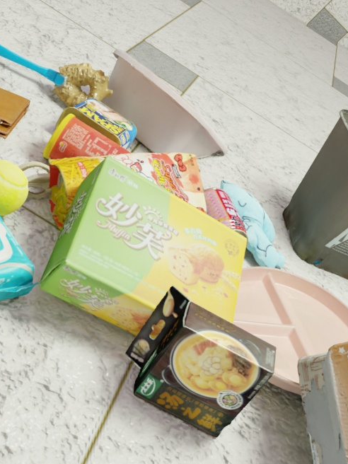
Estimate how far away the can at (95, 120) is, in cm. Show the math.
Endpoints: (64, 109), (136, 135)
True span ≈ 11.7 cm
Span in pixels = √((136 − 64)² + (135 − 109)²) = 77 px
Focal length ≈ 650 px
Distance = focal length × true span / span in pixels = 650 × 11.7 / 77 = 98.8 cm
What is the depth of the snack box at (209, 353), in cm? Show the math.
Endpoints: (139, 331), (252, 398)
True span ≈ 13.4 cm
Span in pixels = √((252 − 139)² + (398 − 331)²) = 131 px
Distance = focal length × true span / span in pixels = 650 × 13.4 / 131 = 66.5 cm
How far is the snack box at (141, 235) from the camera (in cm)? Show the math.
Endpoints: (65, 218), (237, 301)
True span ≈ 21.7 cm
Span in pixels = √((237 − 65)² + (301 − 218)²) = 191 px
Distance = focal length × true span / span in pixels = 650 × 21.7 / 191 = 73.8 cm
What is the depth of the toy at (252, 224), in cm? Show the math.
Endpoints: (237, 185), (273, 267)
True span ≈ 14.2 cm
Span in pixels = √((273 − 237)² + (267 − 185)²) = 90 px
Distance = focal length × true span / span in pixels = 650 × 14.2 / 90 = 102.6 cm
